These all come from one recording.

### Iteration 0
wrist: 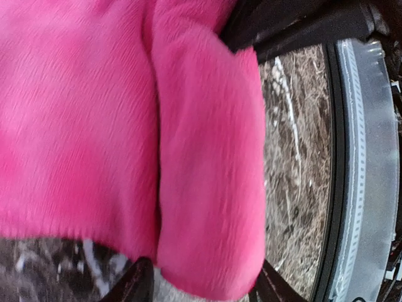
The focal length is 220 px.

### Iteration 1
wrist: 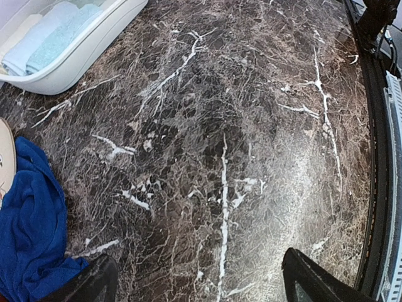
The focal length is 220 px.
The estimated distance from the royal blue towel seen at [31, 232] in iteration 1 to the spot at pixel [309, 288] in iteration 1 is 0.30 metres.

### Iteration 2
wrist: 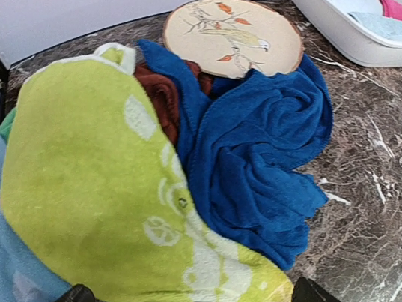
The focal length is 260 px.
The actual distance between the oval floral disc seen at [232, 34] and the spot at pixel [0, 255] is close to 0.39 metres.
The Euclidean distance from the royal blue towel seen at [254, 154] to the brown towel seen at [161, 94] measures 0.10 metres.
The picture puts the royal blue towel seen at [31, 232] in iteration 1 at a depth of 0.21 metres.
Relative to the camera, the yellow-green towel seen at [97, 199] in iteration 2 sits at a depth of 0.18 metres.

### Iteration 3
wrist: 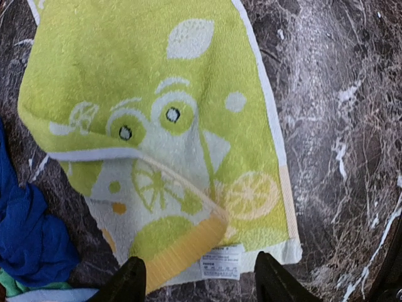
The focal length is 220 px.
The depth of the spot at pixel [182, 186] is 0.14 metres.

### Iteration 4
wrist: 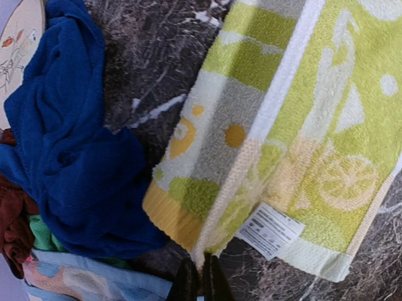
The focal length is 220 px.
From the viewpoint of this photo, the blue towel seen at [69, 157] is 0.15 metres away.
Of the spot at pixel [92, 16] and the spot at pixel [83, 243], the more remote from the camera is the spot at pixel [92, 16].
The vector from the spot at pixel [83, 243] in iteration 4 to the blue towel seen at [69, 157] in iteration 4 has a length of 0.07 metres.
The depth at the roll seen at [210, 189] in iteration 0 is 0.07 metres.
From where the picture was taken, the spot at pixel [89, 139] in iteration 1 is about 0.27 metres away.
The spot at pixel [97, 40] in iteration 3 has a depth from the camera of 0.15 metres.
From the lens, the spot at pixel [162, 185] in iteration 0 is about 0.09 metres away.
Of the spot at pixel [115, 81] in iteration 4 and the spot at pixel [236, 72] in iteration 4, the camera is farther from the spot at pixel [115, 81] in iteration 4.
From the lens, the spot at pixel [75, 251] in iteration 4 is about 0.16 metres away.
